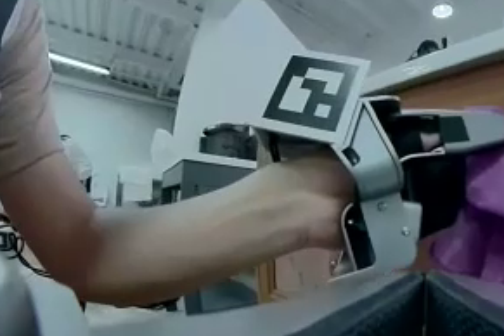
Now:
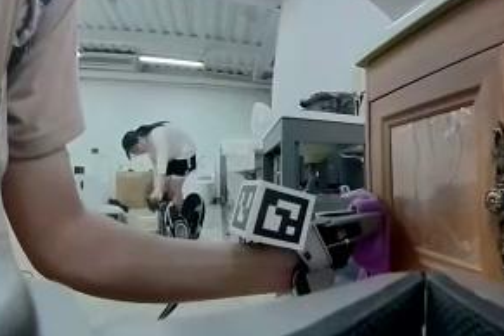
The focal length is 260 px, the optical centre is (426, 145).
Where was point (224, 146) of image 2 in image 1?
[122, 173]
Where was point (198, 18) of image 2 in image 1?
[112, 22]
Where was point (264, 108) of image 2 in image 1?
[166, 135]
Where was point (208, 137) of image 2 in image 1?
[106, 157]
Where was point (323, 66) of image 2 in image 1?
[230, 94]
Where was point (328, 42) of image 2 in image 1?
[241, 68]
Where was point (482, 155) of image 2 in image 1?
hidden
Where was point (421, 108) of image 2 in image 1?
hidden
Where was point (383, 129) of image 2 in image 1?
hidden
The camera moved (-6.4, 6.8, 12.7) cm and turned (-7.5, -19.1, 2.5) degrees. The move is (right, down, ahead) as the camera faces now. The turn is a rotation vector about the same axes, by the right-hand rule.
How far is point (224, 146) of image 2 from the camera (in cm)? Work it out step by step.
In image 1: (122, 173)
Lens distortion: too large to triangulate
Estimated depth ≈ 157.3 cm
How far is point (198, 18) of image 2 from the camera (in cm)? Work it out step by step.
In image 1: (112, 22)
Lens distortion: too large to triangulate
Estimated depth ≈ 301.2 cm
